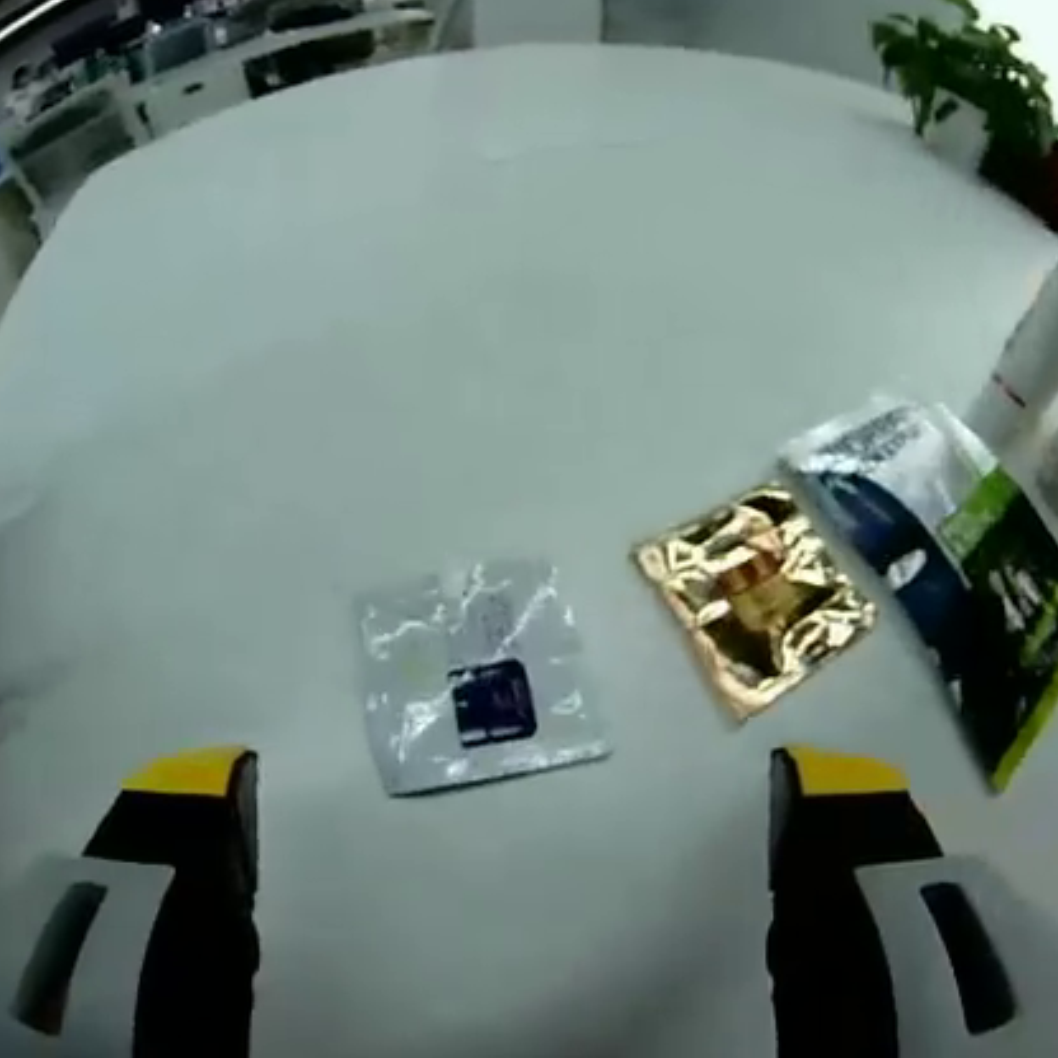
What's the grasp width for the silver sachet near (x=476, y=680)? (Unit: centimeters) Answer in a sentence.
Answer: Width-wise, the silver sachet near (x=476, y=680) comes in at 6.4 centimeters.
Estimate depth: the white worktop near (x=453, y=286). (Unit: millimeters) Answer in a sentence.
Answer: The distance from the camera to the white worktop near (x=453, y=286) is 249 millimeters.
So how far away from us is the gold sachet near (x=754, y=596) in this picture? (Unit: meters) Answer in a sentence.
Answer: Measured from the camera, the gold sachet near (x=754, y=596) is 0.159 meters away.
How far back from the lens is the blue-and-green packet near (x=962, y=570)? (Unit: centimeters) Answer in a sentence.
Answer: Along the camera's viewing axis, the blue-and-green packet near (x=962, y=570) is 15.5 centimeters out.
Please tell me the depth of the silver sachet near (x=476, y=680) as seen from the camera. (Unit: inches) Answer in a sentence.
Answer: The camera sees the silver sachet near (x=476, y=680) at a depth of 5.8 inches.
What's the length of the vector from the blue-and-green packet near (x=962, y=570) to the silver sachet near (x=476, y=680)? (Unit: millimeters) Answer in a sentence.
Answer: As the crow flies, the blue-and-green packet near (x=962, y=570) to the silver sachet near (x=476, y=680) is 186 millimeters.
